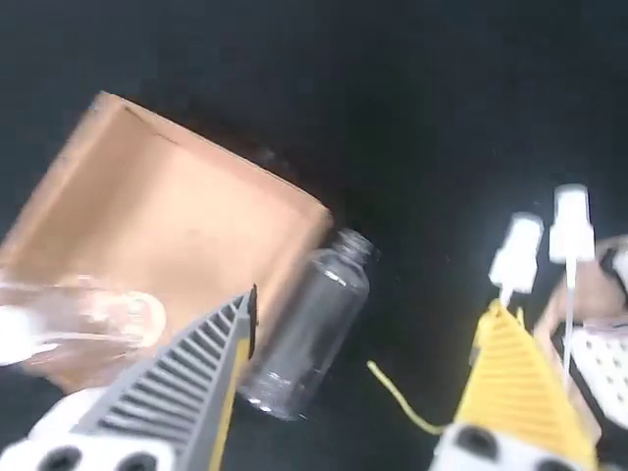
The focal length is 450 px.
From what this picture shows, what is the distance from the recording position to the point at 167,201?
33.2cm

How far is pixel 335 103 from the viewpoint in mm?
320

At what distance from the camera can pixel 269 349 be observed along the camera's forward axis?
278mm

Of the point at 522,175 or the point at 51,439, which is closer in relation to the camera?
the point at 51,439

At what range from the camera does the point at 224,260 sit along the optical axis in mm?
315

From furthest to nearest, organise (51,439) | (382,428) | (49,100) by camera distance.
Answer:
(49,100) → (382,428) → (51,439)

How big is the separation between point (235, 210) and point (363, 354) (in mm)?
133

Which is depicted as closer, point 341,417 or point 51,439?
point 51,439

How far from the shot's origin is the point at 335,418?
0.913ft

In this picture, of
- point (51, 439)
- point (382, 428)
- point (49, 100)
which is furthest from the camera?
point (49, 100)

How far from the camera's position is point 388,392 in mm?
276

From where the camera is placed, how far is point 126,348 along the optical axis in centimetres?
29.5

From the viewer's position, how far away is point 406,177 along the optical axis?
0.299 metres

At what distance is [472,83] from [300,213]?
0.478 ft

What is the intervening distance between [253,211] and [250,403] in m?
0.129

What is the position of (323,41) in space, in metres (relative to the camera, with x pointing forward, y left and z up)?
(0.333, -0.015, 0.140)

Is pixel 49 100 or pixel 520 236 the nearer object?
pixel 520 236

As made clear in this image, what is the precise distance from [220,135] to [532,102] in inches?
8.52

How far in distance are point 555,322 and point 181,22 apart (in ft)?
1.143

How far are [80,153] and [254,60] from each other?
0.143 metres

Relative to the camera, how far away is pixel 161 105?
352mm

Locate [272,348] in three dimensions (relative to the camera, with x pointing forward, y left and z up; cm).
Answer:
(27.8, 1.9, -7.4)

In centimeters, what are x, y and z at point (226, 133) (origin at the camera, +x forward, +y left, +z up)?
(33.3, 5.7, 7.2)
